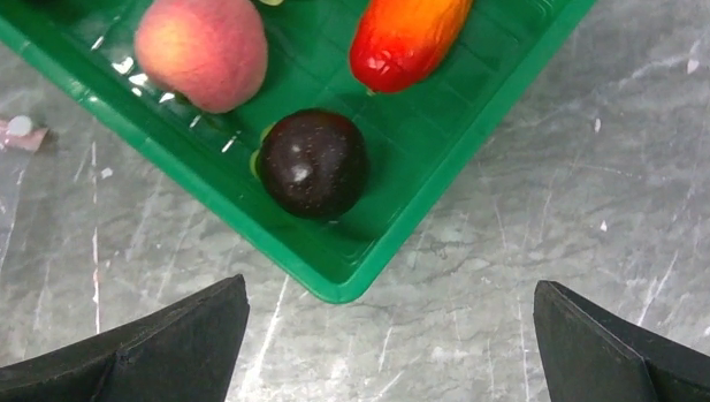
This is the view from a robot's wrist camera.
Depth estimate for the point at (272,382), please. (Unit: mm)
334 mm
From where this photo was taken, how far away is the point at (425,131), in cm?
32.8 cm
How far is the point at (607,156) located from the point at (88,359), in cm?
31.5 cm
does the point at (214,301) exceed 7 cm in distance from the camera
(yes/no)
yes
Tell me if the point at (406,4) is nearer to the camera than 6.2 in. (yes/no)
no
